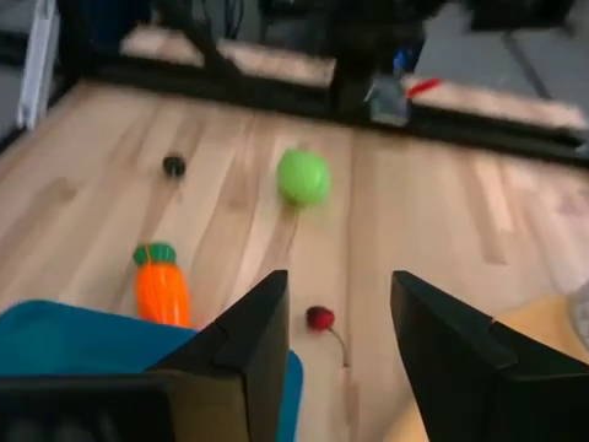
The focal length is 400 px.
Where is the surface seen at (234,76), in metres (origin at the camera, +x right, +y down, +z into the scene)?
(-0.078, -0.189, 0.528)

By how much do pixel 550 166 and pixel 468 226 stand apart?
0.204 metres

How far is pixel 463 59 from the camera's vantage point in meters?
2.829

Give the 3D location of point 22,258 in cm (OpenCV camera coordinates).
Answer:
(-22.9, 3.2, 34.6)

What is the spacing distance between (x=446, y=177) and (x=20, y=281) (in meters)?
0.451

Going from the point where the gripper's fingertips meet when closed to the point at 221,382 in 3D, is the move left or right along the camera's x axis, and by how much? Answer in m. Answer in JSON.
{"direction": "left", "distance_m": 0.025}

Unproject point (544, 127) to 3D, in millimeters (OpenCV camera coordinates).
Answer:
(369, -139, 570)

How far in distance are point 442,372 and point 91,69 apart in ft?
1.939

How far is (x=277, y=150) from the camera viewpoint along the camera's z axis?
0.488 m

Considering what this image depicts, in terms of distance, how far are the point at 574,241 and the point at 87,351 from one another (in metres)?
0.488

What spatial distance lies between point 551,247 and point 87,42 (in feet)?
1.992

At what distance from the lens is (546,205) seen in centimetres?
47.3

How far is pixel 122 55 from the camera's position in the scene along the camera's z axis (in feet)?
1.854

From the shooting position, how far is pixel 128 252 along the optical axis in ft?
1.192

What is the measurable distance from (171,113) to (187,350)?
1.626ft

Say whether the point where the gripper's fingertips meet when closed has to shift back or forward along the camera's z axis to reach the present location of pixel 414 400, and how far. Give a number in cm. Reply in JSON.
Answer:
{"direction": "forward", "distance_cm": 17.5}

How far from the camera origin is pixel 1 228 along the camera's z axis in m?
0.365

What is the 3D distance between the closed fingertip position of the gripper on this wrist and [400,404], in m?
0.228

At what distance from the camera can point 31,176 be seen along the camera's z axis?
0.415 meters

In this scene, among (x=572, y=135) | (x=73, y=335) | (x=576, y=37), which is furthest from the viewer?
(x=576, y=37)

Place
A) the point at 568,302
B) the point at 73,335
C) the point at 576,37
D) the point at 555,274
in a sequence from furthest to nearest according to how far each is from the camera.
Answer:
1. the point at 576,37
2. the point at 555,274
3. the point at 568,302
4. the point at 73,335

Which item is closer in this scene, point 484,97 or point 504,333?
point 504,333

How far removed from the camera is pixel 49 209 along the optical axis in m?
0.387

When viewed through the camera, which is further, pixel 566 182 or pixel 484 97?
pixel 484 97

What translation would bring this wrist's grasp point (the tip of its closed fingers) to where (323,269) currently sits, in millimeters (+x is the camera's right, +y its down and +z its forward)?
(12, 27, 264)

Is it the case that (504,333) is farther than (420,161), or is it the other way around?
(420,161)

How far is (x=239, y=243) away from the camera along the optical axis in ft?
1.260
